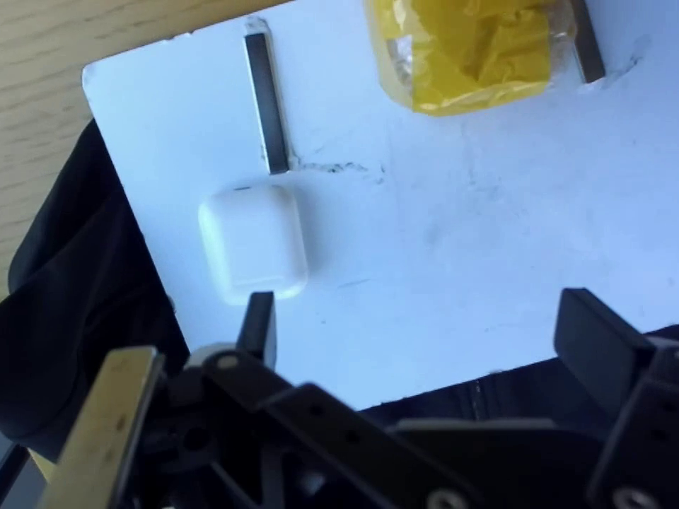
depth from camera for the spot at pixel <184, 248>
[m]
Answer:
0.239
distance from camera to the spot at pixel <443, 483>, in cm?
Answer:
7.3
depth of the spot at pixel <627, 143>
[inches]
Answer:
9.8
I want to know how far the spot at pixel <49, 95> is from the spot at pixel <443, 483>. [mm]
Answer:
229
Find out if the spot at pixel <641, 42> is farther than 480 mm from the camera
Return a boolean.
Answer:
false
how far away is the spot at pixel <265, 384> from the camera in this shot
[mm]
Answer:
102
